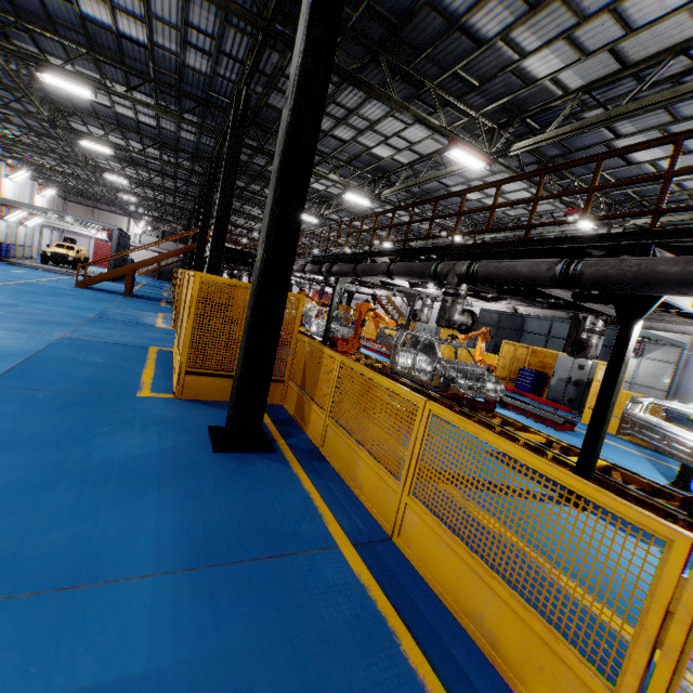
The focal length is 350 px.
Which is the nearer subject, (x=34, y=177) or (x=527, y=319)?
(x=527, y=319)

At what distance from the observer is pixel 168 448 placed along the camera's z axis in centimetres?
438

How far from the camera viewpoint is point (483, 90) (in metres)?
10.1

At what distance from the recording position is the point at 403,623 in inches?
103

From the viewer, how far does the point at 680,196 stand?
1359cm

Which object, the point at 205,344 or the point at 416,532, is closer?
the point at 416,532

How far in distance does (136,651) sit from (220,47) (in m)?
14.3

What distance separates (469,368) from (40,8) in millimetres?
17262

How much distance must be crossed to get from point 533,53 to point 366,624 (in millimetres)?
11671

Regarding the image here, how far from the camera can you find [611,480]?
20.0ft

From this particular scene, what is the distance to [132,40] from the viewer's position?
37.3 feet

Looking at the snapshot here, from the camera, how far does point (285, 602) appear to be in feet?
8.43

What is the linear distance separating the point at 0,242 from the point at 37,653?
34.3 m

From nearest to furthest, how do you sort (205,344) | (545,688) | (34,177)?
(545,688), (205,344), (34,177)

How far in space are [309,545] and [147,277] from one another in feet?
187

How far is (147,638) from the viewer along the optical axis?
2121mm

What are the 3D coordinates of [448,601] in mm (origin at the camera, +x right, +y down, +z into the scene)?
(840, 2094, 2846)

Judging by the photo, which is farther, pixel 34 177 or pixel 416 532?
pixel 34 177

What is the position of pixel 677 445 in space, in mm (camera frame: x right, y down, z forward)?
(4960, 1486, 5195)

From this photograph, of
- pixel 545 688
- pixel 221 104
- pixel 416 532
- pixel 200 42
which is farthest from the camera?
pixel 221 104

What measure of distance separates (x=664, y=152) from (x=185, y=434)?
15.8m

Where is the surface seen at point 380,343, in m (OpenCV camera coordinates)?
(1.23, -0.10, 12.52)

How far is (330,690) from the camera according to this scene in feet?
6.75
